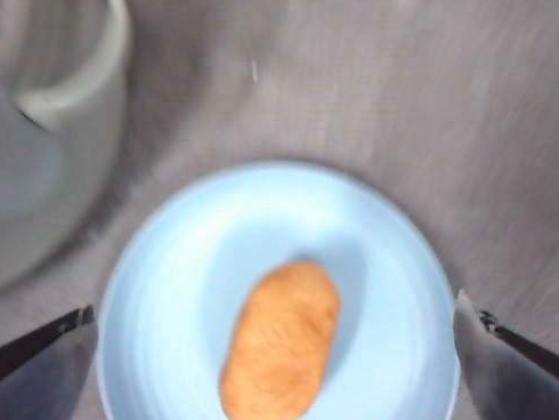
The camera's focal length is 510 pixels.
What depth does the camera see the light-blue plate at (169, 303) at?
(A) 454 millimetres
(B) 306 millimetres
(B)
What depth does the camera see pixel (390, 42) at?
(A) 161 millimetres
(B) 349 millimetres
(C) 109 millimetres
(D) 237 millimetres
(B)
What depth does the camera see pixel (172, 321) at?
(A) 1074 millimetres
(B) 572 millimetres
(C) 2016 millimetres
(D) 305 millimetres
(D)
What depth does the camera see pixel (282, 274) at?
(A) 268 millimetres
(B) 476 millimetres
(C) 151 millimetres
(A)
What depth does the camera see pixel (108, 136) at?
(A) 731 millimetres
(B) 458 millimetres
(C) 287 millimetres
(C)
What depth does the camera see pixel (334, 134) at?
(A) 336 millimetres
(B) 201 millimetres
(A)
